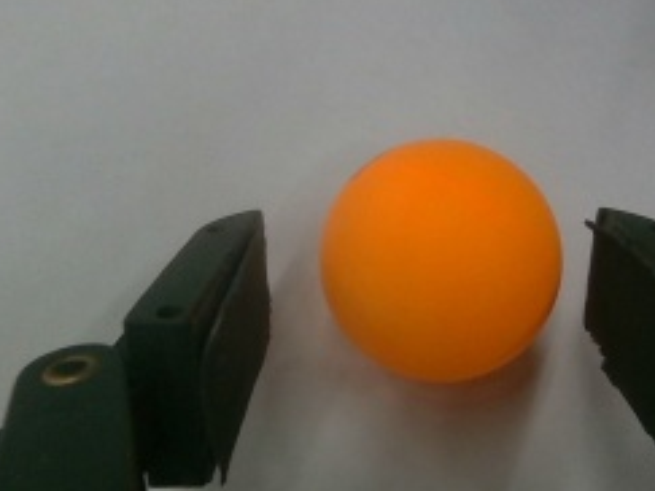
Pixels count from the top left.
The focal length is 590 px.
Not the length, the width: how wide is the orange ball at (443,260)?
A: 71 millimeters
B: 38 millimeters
B
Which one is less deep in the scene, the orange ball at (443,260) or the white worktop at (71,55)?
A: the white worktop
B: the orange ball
B
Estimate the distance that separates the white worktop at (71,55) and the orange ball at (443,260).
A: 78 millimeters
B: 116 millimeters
B
